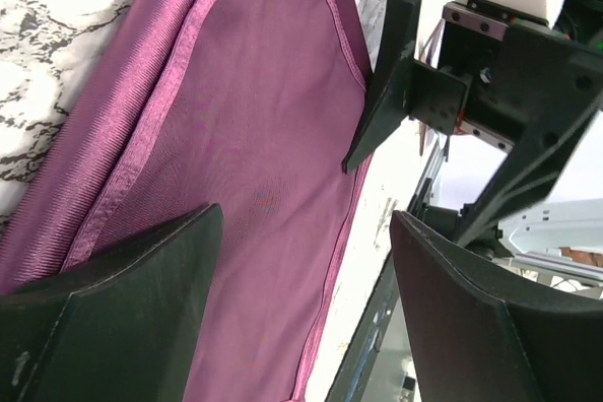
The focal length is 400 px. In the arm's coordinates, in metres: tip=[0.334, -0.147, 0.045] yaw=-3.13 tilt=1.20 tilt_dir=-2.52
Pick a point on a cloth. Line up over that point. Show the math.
Cloth: pixel (250, 124)
Where the gripper would land: (227, 205)
Gap right in the image ≈ 0.016 m
Gap up in the image ≈ 0.031 m
Image right, in the arm's axes = (cos(yaw), sin(yaw)) = (cos(-3.13), sin(-3.13)) = (-1.000, -0.012)
Image up, in the arm's axes = (-sin(yaw), cos(yaw)) = (0.012, -1.000)
Move = gap right × image right + gap up × image up = 0.016 × (-1.000, -0.012) + 0.031 × (0.012, -1.000) = (-0.016, -0.031) m
New position = tip + move = (0.334, -0.147) + (-0.016, -0.031) = (0.318, -0.178) m
Length of the move = √((-0.016)² + (-0.031)²) = 0.035 m
Lined up to begin with (within 0.02 m)? 0.035 ≥ 0.02, so no
